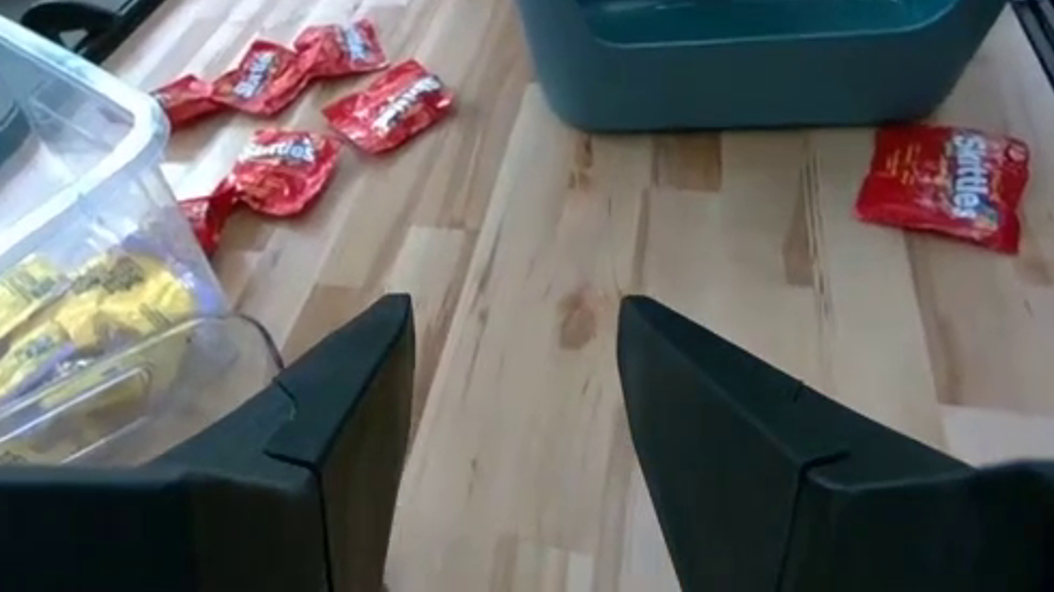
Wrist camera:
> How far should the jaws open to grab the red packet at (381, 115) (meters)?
0.078 meters
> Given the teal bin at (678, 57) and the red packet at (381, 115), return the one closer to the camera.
the teal bin
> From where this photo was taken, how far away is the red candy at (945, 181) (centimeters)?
36.3 centimeters
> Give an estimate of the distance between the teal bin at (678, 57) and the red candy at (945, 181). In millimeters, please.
153 millimeters
